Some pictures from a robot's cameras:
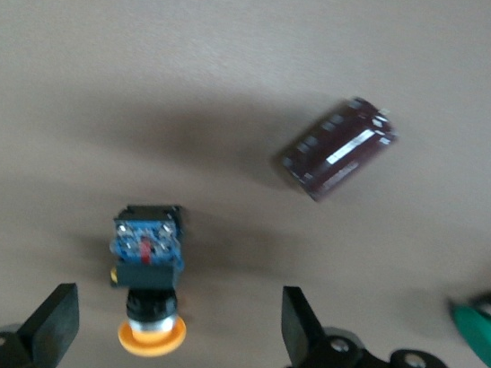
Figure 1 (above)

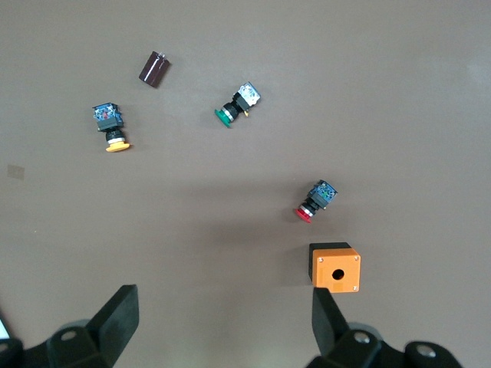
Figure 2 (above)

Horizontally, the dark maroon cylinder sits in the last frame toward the left.
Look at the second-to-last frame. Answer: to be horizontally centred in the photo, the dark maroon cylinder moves left.
